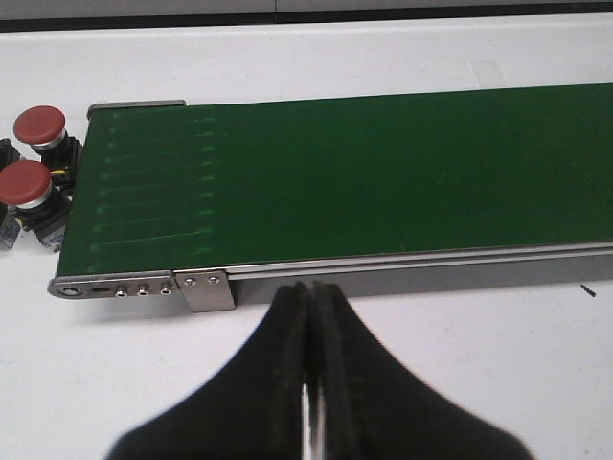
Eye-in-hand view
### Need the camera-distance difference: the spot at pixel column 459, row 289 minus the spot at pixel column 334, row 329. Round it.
The extra depth of the spot at pixel column 459, row 289 over the spot at pixel column 334, row 329 is 29 centimeters.

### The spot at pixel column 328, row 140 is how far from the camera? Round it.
Measured from the camera, the spot at pixel column 328, row 140 is 37 centimeters away.

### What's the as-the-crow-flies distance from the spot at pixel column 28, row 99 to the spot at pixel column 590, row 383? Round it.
The segment joining the spot at pixel column 28, row 99 and the spot at pixel column 590, row 383 has a length of 56 centimeters.

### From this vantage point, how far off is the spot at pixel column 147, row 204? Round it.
The camera is separated from the spot at pixel column 147, row 204 by 33 centimeters.

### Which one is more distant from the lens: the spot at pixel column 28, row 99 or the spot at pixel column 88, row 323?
Seen from the camera, of the spot at pixel column 28, row 99 and the spot at pixel column 88, row 323 the further one is the spot at pixel column 28, row 99.

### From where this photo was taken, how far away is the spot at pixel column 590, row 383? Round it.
Looking through the camera, the spot at pixel column 590, row 383 is about 34 centimeters away.

